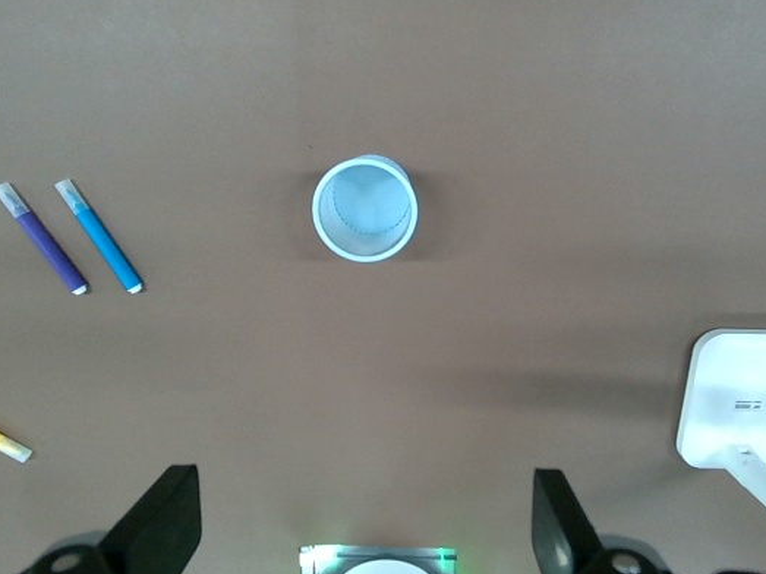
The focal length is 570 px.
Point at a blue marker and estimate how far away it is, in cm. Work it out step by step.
Position in the image: (73, 199)
Edges: (61, 181), (139, 292)
Apparent size = √((139 − 61)² + (292 − 181)²) = 136 px
Actual size ≈ 13.5 cm
Distance from the camera = focal length × actual size / apparent size = 570 × 13.5 / 136 = 56.6 cm
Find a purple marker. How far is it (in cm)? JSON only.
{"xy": [31, 223], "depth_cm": 58.2}
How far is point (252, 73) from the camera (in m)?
0.546
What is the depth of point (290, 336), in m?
0.625
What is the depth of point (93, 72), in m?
0.547
